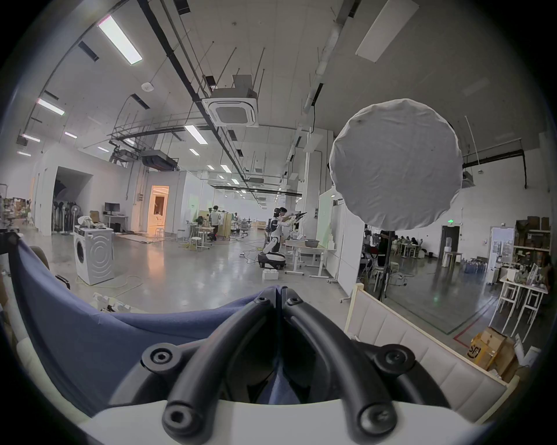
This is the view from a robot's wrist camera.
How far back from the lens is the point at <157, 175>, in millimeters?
5977 mm.

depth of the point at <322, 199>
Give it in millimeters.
4401 mm.

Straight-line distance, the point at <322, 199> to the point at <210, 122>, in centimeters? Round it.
372 cm.

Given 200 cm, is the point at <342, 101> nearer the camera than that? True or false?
False.

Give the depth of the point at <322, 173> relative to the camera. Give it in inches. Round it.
237 in.

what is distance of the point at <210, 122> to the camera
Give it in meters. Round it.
3.62 m.

